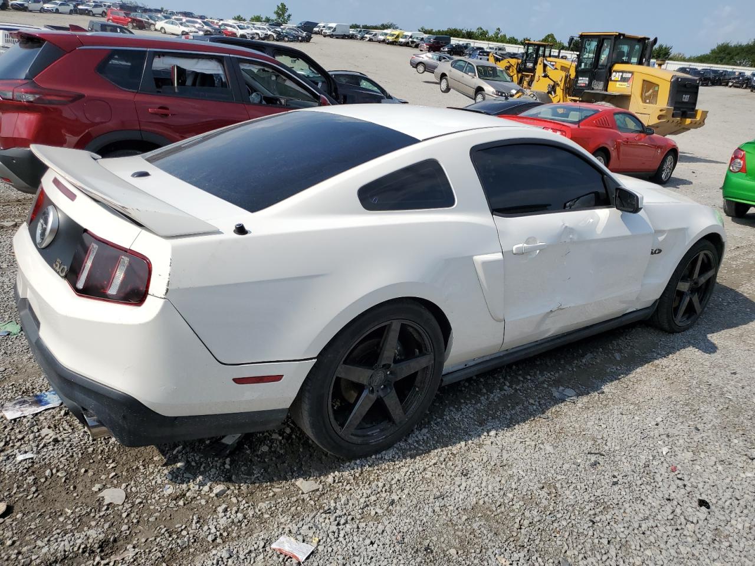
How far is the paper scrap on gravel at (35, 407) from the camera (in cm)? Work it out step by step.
Opposite edges: (2, 413), (59, 398)
Actual span ≈ 30.2 cm
Span in the image = √((59 − 2)² + (413 − 398)²) = 59 px
Focal length ≈ 620 px
Distance = focal length × actual span / span in the image = 620 × 30.2 / 59 = 317.4 cm
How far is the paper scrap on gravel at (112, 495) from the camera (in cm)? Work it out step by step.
Opposite edges: (98, 496), (125, 497)
Actual span ≈ 11.6 cm
Span in the image = √((125 − 98)² + (497 − 496)²) = 27 px
Distance = focal length × actual span / span in the image = 620 × 11.6 / 27 = 266.4 cm
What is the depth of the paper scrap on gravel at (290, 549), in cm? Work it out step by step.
Opposite edges: (276, 540), (309, 555)
Actual span ≈ 14.2 cm
Span in the image = √((309 − 276)² + (555 − 540)²) = 36 px
Distance = focal length × actual span / span in the image = 620 × 14.2 / 36 = 244.6 cm
